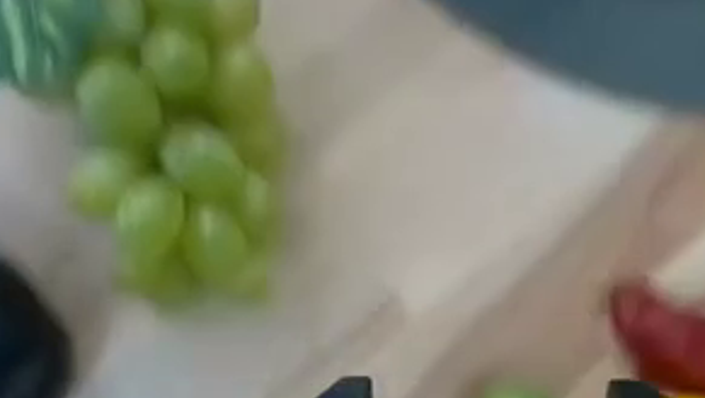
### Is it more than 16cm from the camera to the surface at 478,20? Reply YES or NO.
YES.

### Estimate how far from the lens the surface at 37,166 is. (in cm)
It's about 24.8cm away.

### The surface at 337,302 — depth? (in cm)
The depth is 25.8cm.

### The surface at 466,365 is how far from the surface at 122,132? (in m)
It's about 0.134m.

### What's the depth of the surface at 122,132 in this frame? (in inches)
8.0in from the camera.

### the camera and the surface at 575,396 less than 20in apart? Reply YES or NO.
YES.

